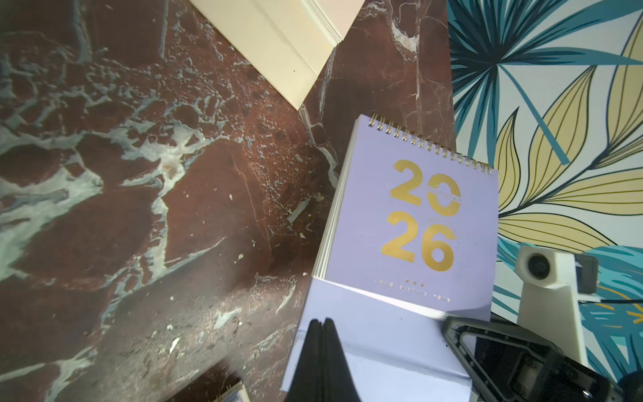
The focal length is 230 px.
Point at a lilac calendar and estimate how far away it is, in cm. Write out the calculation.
Position in the image: (409, 239)
Endpoints: (399, 299), (440, 146)
Span in pixels = √((440 - 399)² + (299 - 146)²) = 158 px
Real span ≈ 13.4 cm
Distance = focal length · real span / span in pixels = 230 · 13.4 / 158 = 19.5 cm
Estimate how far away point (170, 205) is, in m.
0.17
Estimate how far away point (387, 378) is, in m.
0.17
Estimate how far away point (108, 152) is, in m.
0.15
